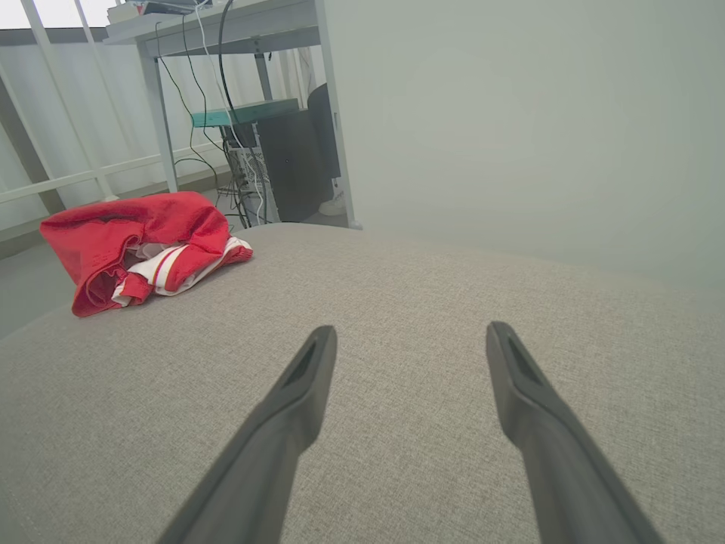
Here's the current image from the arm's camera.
will need to grip the garment @ (x=139, y=246), how wide is it
No need to be exact. Don't use digits.
twelve centimetres
What is the distance between the camera and the garment @ (x=139, y=246)? No need to be exact. Don't use digits.
forty-three centimetres
